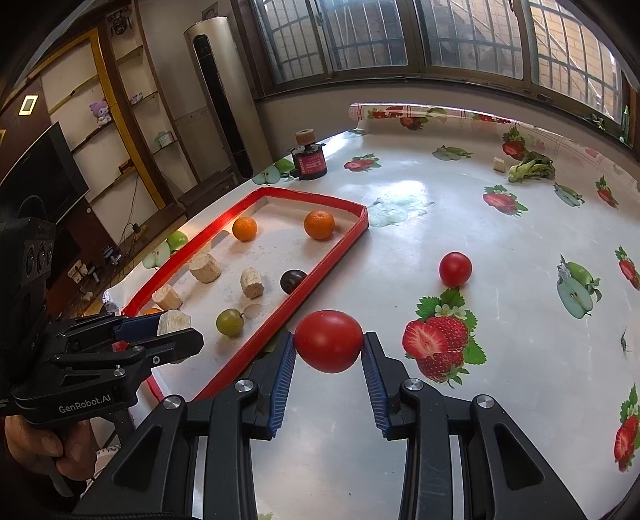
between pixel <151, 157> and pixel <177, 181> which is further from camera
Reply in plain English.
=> Of pixel <151, 157> and pixel <177, 181>, the camera is farther from pixel <177, 181>.
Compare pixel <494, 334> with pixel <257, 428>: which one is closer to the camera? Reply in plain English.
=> Comparing pixel <494, 334> and pixel <257, 428>, the smaller distance from the camera belongs to pixel <257, 428>.
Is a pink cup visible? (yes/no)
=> no
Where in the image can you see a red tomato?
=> <329, 341>
